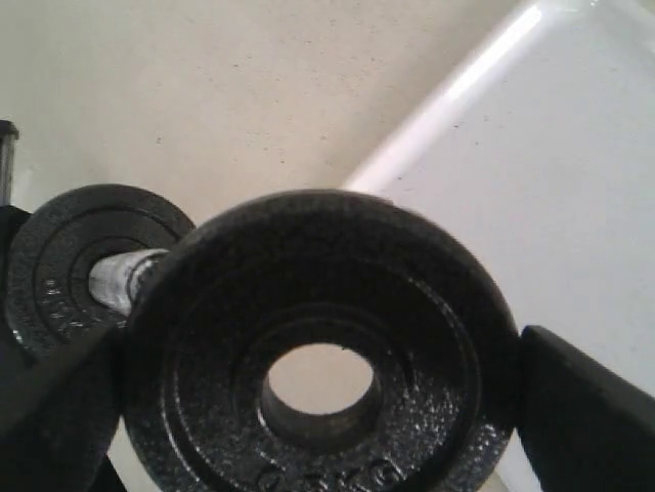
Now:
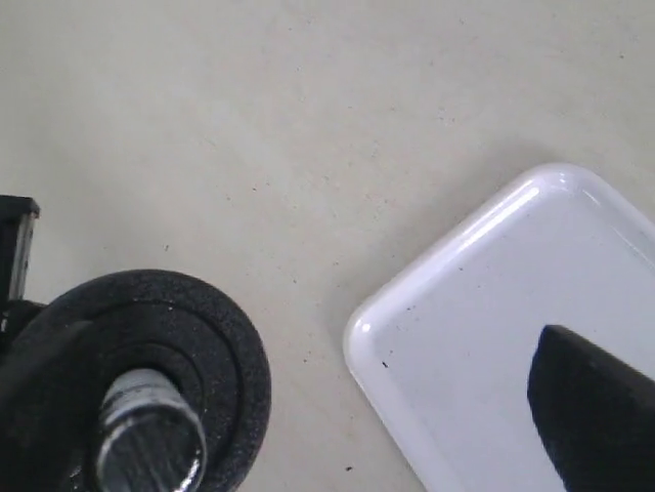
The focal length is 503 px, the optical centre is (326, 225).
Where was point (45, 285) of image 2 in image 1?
[57, 191]
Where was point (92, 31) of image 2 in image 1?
out of view
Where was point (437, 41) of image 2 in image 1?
out of view
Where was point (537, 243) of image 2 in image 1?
[541, 81]
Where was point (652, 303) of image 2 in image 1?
out of view
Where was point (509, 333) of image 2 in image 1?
[506, 188]
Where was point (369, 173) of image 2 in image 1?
[355, 30]
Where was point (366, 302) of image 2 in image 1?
[352, 172]
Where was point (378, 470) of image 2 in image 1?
hidden
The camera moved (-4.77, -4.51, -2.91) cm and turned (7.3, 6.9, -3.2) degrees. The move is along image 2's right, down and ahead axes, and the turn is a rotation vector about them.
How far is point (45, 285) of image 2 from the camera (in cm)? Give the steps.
Match in image 1: (57, 191)
Lens distortion: small
Without the rotation = (57, 191) rotated by (-7.3, -6.9, 3.2) degrees = (-25, 237)
Parallax in x = -25 - 45 = -70 px
Pixels from centre = -25 - 326 = -351 px
Depth = (focal length × move right - pixels from centre × move ahead) / parallax = (503 × (-4.77) - (-351) × (-2.91)) / (-70) = (-2399.31 - 1021.41) / (-70) = -3420.72 / (-70) = 48.9 cm
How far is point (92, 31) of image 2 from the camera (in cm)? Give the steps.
Match in image 1: out of view, so can't triangulate
Estimated depth ≈ 54.8 cm
